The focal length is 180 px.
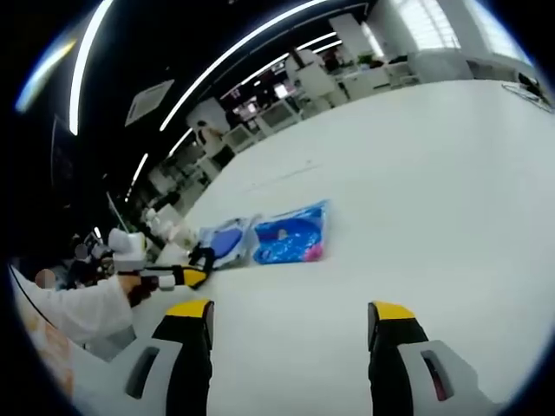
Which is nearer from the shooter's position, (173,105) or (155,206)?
(173,105)

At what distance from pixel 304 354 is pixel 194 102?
5217 mm

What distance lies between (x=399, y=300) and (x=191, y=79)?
4.628 meters

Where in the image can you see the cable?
(203,257)

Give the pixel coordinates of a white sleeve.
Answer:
(78, 308)

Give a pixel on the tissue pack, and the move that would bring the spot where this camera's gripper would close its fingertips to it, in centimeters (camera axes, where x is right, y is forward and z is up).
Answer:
(290, 234), offset (-0.4, 16.3, 2.7)

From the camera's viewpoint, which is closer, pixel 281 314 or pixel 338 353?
pixel 338 353

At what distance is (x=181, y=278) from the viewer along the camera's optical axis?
28.6cm

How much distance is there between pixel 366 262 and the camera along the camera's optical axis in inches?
7.72

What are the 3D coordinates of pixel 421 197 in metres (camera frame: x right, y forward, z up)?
(0.189, 0.205, 0.027)

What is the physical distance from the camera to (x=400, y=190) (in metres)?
0.237

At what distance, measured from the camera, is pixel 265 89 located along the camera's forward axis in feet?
9.035

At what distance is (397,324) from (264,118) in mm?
2552

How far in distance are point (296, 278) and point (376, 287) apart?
0.352ft

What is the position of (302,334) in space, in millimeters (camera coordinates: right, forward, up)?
(17, 172, -131)

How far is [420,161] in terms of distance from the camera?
9.82 inches

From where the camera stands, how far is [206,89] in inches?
140.59

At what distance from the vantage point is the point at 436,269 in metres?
0.136

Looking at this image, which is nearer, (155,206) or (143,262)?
(143,262)

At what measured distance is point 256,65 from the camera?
3.621 meters
